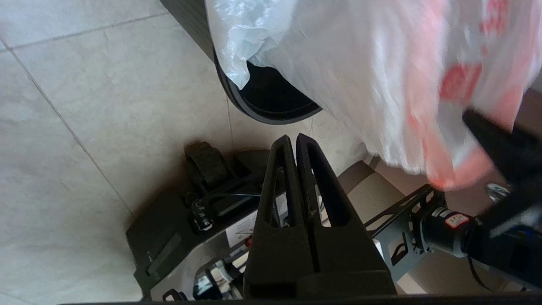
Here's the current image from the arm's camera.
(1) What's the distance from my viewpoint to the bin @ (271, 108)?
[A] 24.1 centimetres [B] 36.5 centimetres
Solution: [B] 36.5 centimetres
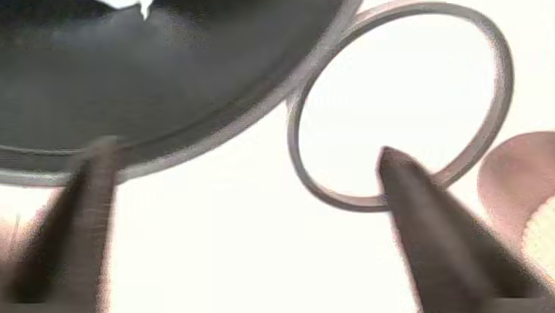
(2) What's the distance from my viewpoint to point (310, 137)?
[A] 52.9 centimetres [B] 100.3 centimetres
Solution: [A] 52.9 centimetres
